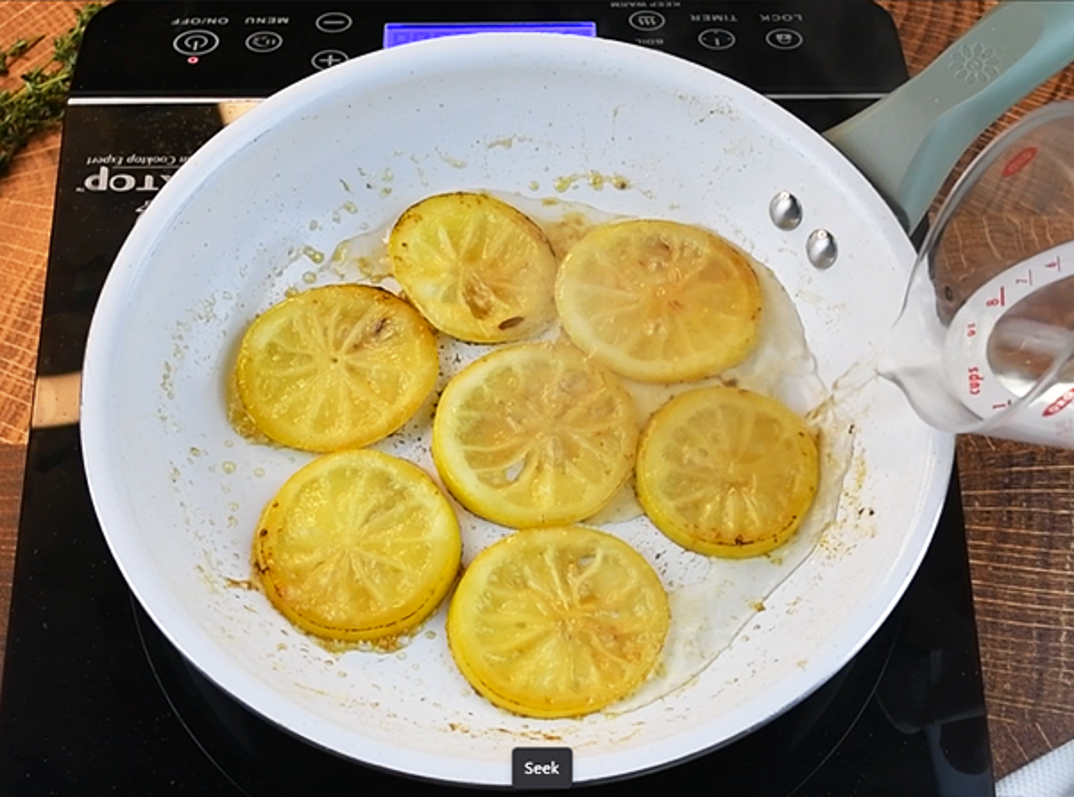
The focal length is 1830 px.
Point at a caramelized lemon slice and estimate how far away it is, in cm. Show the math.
Location: (557, 622)
Edges: (448, 636), (666, 606)
Size in the image = sqrt((666 - 448)^2 + (636 - 606)^2) = 220 px
True size ≈ 6.3 cm
Depth = focal length * true size / size in the image = 1830 * 6.3 / 220 = 52.4 cm
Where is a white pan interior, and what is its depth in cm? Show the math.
Location: (362, 185)
Edges: (83, 407), (892, 321)
Size in the image = sqrt((892 - 83)^2 + (407 - 321)^2) = 814 px
True size ≈ 24.5 cm
Depth = focal length * true size / size in the image = 1830 * 24.5 / 814 = 55.1 cm
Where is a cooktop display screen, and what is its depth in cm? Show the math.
Location: (482, 27)
Edges: (385, 33), (595, 25)
Size in the image = sqrt((595 - 385)^2 + (33 - 25)^2) = 210 px
True size ≈ 7.1 cm
Depth = focal length * true size / size in the image = 1830 * 7.1 / 210 = 61.9 cm
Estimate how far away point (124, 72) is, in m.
0.605
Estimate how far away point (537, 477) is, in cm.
55.1
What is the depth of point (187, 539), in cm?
52.5
